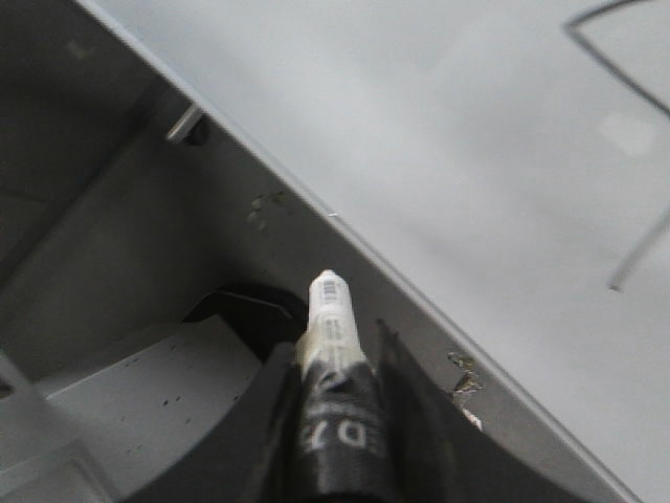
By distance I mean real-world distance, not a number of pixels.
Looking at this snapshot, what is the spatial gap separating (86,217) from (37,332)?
32.5 cm

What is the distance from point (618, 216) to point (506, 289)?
0.096 meters

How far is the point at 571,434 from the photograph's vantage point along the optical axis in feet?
1.125

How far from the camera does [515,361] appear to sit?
0.344m

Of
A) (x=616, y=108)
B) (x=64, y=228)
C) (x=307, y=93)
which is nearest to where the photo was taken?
(x=616, y=108)

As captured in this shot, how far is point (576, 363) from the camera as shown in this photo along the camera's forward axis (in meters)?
0.299

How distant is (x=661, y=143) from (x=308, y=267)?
981mm

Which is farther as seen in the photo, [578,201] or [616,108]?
[578,201]

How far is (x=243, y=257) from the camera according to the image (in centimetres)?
120.4

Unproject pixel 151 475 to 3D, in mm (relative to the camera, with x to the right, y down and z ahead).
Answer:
(-213, 278, 613)

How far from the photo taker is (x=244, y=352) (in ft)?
2.965

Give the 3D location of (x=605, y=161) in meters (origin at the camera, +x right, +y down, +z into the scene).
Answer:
(0.110, -0.031, 0.209)

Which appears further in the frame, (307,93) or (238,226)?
(238,226)

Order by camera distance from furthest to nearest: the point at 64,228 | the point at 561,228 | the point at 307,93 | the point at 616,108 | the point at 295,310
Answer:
the point at 64,228 → the point at 295,310 → the point at 307,93 → the point at 561,228 → the point at 616,108

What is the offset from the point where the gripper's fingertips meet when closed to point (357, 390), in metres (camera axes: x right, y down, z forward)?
(0.001, -0.006, -0.028)

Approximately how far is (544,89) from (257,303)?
86.1cm

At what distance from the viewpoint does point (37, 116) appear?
1037 mm

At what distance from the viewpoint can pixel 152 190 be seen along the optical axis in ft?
4.252

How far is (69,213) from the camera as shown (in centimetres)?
133.8

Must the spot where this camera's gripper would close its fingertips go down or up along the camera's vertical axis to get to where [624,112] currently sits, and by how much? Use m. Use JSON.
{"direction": "up", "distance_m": 0.078}

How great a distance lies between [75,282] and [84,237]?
0.117m

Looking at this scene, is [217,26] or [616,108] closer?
[616,108]

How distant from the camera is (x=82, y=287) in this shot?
1.323m

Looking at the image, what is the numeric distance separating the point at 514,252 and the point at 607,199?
0.068 metres

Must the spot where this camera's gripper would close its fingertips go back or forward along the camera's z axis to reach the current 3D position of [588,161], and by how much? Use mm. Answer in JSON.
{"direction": "forward", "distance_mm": 98}

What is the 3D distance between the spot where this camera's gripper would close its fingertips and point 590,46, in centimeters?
15.1

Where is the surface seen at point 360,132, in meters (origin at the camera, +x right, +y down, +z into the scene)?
(0.018, -0.066, 0.318)
